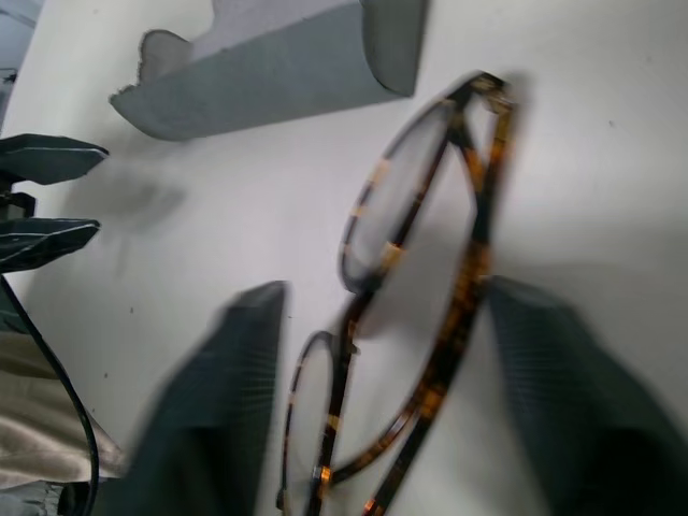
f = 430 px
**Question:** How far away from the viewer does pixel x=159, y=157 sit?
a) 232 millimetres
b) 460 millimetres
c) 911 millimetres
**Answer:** a

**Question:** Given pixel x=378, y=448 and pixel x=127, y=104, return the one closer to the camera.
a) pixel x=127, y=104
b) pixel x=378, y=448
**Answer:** b

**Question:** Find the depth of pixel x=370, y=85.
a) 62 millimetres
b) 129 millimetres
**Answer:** b

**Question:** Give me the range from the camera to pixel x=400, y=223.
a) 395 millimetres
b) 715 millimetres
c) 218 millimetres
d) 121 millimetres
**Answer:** d

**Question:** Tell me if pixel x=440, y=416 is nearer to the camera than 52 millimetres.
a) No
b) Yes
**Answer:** a

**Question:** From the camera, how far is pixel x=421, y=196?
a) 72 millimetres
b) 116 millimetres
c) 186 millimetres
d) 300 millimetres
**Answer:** b

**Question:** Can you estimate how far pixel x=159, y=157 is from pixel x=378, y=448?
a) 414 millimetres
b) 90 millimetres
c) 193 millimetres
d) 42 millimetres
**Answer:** c

